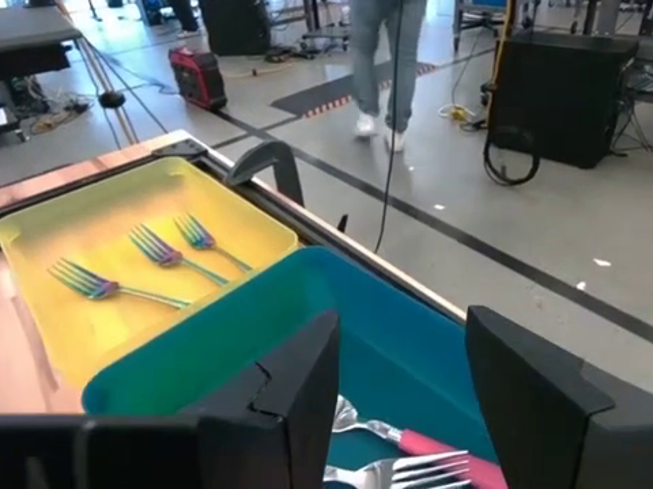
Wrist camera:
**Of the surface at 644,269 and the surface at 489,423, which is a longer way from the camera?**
The surface at 644,269.

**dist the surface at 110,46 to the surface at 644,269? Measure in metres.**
5.27 metres.

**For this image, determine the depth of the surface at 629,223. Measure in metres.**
1.68 metres.

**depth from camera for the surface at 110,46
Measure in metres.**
4.86 metres.

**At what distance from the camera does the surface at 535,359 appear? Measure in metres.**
0.07 metres.

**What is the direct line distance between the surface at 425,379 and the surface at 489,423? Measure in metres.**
0.23 metres.

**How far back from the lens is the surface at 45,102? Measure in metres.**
3.67 metres.

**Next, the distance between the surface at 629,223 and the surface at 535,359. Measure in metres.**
2.01 metres.

